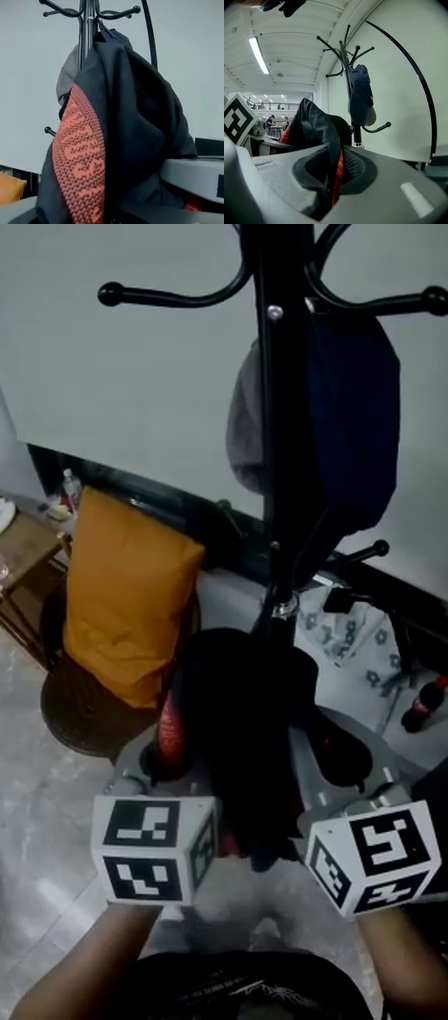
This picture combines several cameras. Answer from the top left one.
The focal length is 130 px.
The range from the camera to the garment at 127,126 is 4.0 in.
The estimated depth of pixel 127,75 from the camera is 4.3 in.
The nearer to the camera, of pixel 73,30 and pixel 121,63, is pixel 121,63.
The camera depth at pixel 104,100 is 3.6 in.
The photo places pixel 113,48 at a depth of 4.4 in.
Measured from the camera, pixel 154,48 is 29.0 in away.
